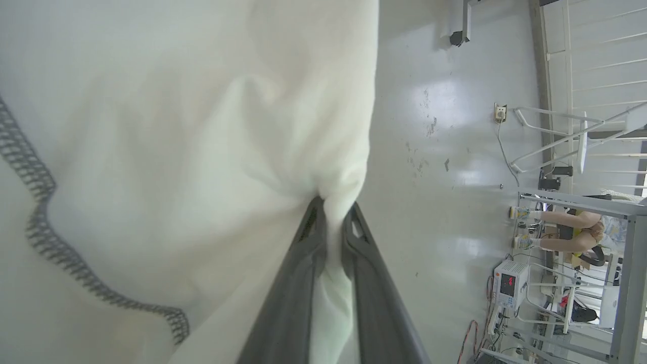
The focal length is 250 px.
The camera sees the spot at pixel (565, 44) at a depth of 2.29 m.
The camera sees the spot at pixel (437, 245) at a depth of 1.08 m.
Of the spot at pixel (425, 14) and the spot at pixel (569, 60), the more remote from the camera is the spot at pixel (569, 60).
In camera coordinates, the spot at pixel (447, 266) has a depth of 1.15 m.
The nearer to the camera, of the spot at pixel (455, 276) and the spot at pixel (554, 117), is the spot at pixel (455, 276).
As the crow flies, the spot at pixel (455, 276) to the spot at pixel (447, 266) is 0.12 m.
In the real scene, the spot at pixel (569, 60) and the spot at pixel (565, 44) are separated by 0.17 m, point to point.
